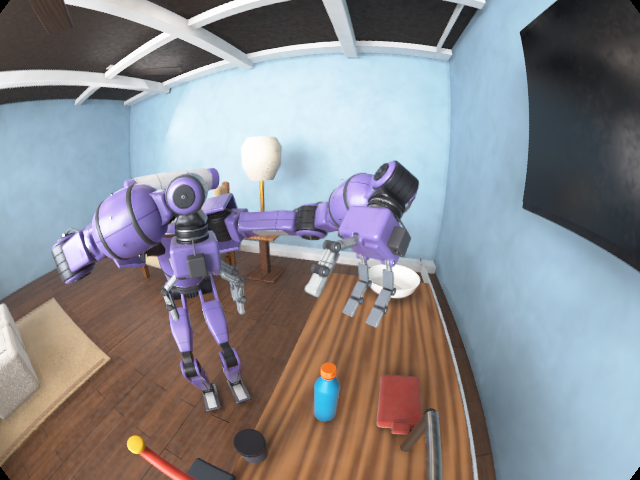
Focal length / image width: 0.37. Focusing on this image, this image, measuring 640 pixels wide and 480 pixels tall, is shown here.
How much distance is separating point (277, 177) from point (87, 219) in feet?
12.938

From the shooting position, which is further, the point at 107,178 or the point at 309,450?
the point at 107,178

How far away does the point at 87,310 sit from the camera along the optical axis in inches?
65.05

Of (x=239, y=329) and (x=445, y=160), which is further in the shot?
(x=445, y=160)

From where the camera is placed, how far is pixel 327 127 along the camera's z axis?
9.316ft

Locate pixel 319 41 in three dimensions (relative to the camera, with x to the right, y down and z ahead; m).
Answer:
(-0.006, -2.555, 2.290)

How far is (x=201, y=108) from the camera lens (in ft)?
10.226

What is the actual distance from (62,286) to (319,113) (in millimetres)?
4496

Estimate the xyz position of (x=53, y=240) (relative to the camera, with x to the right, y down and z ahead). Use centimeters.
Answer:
(-471.2, 0.9, 223.7)

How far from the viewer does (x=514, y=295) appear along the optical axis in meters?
1.056

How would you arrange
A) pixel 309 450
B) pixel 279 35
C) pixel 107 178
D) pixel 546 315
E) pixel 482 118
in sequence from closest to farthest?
pixel 309 450 → pixel 546 315 → pixel 482 118 → pixel 279 35 → pixel 107 178

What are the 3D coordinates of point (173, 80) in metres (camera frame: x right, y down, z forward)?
(-2.487, -2.708, 2.821)

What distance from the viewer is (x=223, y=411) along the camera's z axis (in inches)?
43.05

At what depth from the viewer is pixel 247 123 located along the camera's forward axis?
3.051m

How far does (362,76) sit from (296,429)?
10.961ft

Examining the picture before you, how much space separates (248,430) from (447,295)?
2.501m

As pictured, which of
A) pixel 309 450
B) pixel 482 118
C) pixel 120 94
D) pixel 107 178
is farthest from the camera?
pixel 107 178

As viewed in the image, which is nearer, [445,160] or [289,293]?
[289,293]

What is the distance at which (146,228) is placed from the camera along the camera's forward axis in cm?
30.8

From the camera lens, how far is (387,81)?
2452 millimetres

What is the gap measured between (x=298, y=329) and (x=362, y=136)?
7.764 ft

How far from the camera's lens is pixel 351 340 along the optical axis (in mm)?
772

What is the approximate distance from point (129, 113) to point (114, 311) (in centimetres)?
437.0
